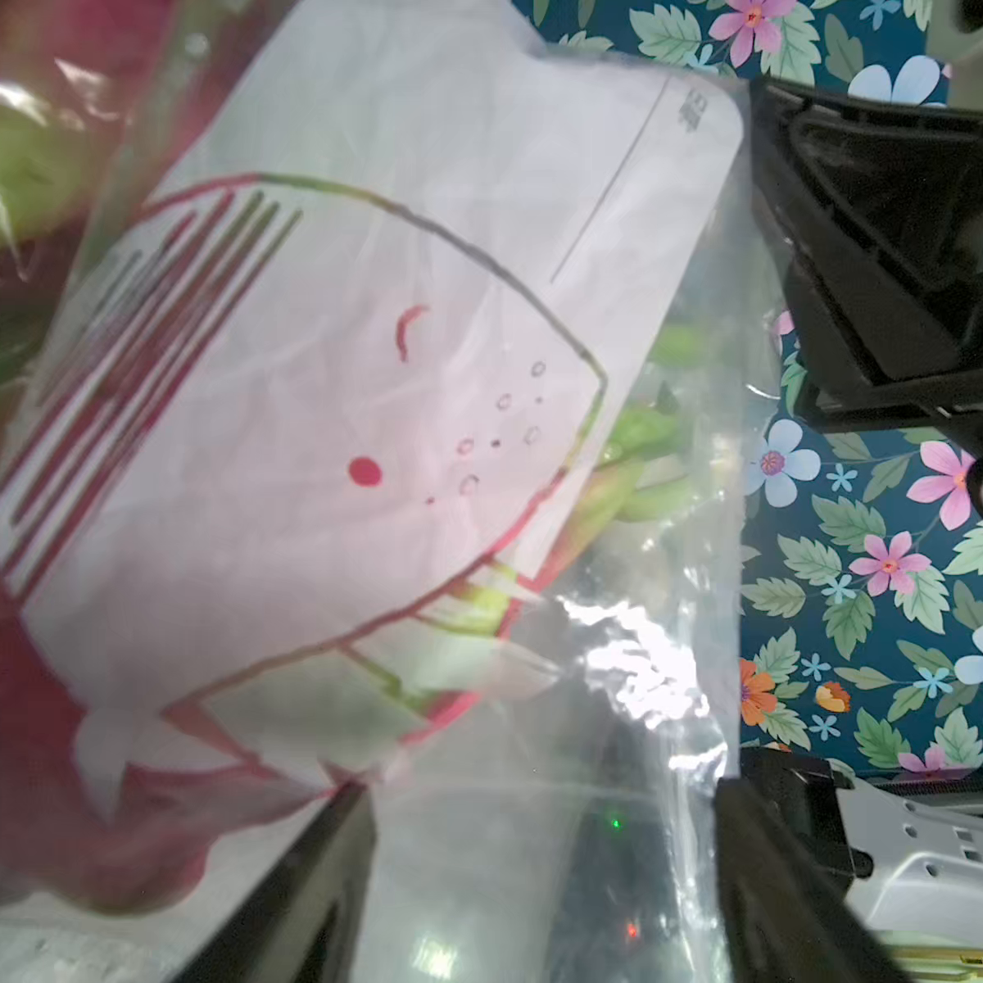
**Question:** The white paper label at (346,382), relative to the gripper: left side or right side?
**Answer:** Left, I think.

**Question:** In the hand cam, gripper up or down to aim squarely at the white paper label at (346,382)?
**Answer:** Nudge it up.

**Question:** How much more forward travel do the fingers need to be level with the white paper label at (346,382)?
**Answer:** Roughly 0.032 m ahead of the tips.

